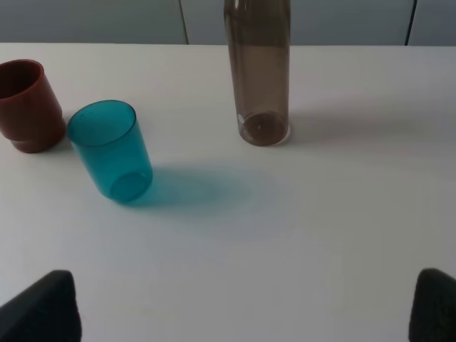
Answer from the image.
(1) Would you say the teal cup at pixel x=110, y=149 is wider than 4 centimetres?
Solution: Yes
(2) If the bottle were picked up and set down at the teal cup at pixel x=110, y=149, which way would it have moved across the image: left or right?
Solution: left
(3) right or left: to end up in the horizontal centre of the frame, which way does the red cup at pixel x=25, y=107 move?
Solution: right
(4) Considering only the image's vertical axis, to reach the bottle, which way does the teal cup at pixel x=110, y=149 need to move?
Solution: up
